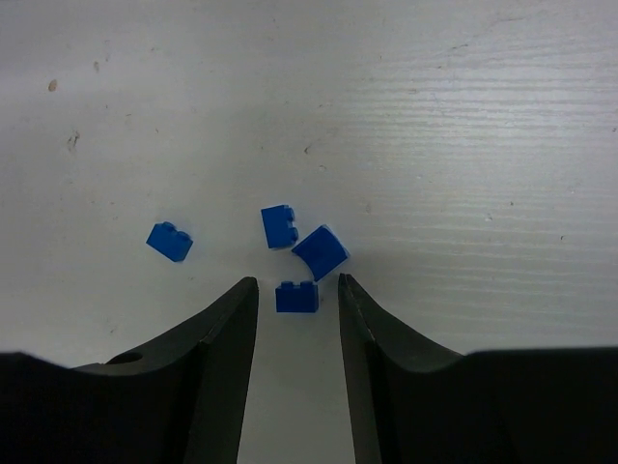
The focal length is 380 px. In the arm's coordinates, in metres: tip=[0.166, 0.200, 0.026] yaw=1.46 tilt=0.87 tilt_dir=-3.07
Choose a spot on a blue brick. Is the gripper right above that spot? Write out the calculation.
Blue brick: pixel (172, 242)
Going straight down, the gripper lands at: (299, 282)
Offset right in the picture ≈ -0.054 m
Offset up in the picture ≈ 0.017 m
Picture right, in the arm's axes = (cos(yaw), sin(yaw)) = (cos(1.46), sin(1.46)) = (0.111, 0.994)
Picture up, in the arm's axes = (-sin(yaw), cos(yaw)) = (-0.994, 0.111)
Move = offset right × picture right + offset up × picture up = -0.054 × (0.111, 0.994) + 0.017 × (-0.994, 0.111) = (-0.023, -0.052) m
Goal = tip + move = (0.166, 0.200) + (-0.023, -0.052) = (0.143, 0.148) m
Length of the move = √((-0.023)² + (-0.052)²) = 0.057 m
Lined up (within 0.02 m)? 0.057 ≥ 0.02, so no
